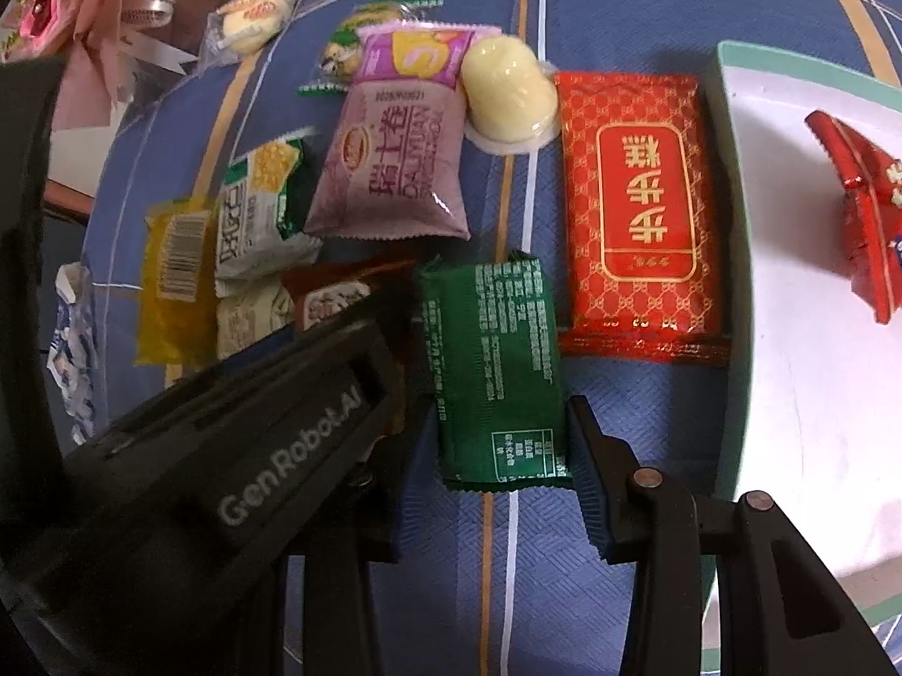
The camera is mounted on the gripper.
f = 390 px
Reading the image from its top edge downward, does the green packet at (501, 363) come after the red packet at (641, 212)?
yes
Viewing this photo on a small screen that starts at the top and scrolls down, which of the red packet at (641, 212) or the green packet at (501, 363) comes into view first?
the red packet
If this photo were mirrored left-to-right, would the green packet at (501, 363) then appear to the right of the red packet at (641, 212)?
yes
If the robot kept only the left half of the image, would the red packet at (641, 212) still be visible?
no
